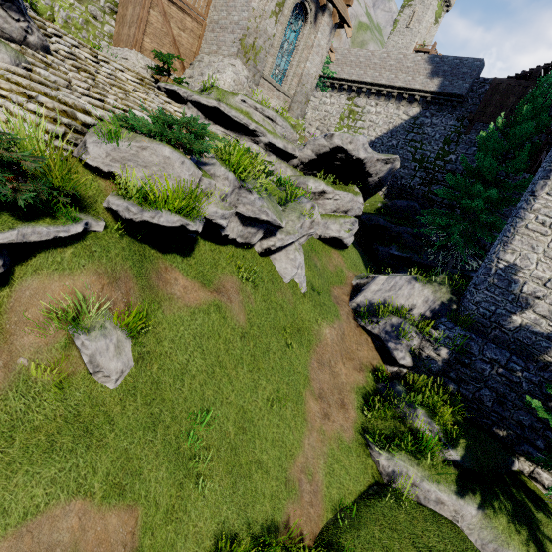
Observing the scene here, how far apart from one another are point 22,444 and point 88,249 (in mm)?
3094

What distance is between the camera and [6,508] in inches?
158

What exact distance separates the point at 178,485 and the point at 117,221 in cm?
519

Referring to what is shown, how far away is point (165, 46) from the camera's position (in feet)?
50.3

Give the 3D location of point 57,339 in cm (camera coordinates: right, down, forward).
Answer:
(-359, 105, 526)

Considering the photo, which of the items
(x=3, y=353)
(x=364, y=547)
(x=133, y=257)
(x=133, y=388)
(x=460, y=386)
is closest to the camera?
(x=3, y=353)

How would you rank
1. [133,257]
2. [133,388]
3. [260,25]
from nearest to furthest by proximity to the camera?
1. [133,388]
2. [133,257]
3. [260,25]

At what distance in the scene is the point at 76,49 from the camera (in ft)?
37.3

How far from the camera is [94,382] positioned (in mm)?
5469

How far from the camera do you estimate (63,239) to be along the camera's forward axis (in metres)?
5.49

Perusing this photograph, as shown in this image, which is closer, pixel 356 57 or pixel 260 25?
pixel 260 25

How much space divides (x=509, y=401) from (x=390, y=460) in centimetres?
487

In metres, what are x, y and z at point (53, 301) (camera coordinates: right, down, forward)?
(-3.69, 0.43, 5.31)

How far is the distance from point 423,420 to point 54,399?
9.69m

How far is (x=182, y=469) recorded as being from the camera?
5821 mm

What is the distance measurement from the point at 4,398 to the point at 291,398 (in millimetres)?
6116

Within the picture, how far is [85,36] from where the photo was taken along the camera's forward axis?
49.0ft

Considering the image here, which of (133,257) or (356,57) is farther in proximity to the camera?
(356,57)

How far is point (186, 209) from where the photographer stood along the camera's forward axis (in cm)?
627

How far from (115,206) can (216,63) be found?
1265 cm

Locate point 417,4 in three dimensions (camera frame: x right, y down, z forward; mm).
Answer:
(21076, -40441, 47286)

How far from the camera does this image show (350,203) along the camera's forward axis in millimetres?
17026

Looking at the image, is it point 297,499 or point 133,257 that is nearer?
point 133,257
